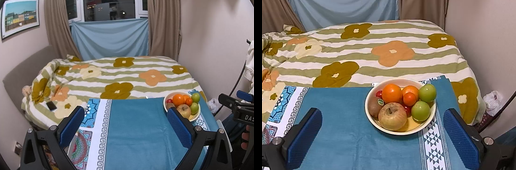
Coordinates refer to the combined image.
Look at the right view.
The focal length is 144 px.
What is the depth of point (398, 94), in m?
0.381
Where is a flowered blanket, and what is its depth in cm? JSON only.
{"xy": [346, 54], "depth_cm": 99.3}
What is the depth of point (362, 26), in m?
1.269
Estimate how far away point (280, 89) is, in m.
0.778
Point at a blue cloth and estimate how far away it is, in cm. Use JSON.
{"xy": [358, 143], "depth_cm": 34.0}
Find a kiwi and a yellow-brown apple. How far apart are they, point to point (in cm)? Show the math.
Kiwi: at (375, 107), depth ~ 37.8 cm
Yellow-brown apple: at (392, 116), depth ~ 32.6 cm
Offset across the image ~ 4.3 cm
Depth offset = 37.8 - 32.6 = 5.2 cm
Straight-line distance = sqrt(offset across the image**2 + depth offset**2) = sqrt(4.3**2 + 5.2**2) = 6.7 cm
